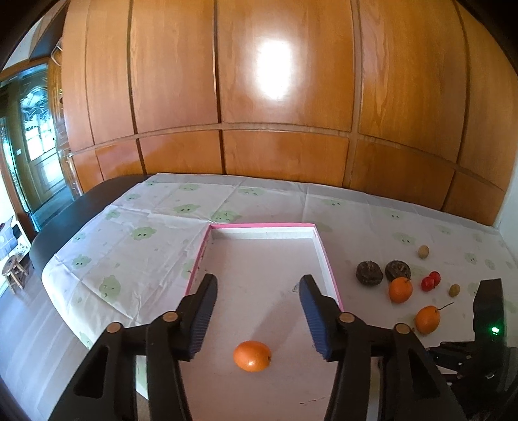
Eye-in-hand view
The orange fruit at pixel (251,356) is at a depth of 164 millimeters.
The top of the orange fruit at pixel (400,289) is 26 millimeters above the table.
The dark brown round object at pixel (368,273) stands 18 millimeters high.
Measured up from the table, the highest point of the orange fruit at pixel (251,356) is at 32 millimeters.
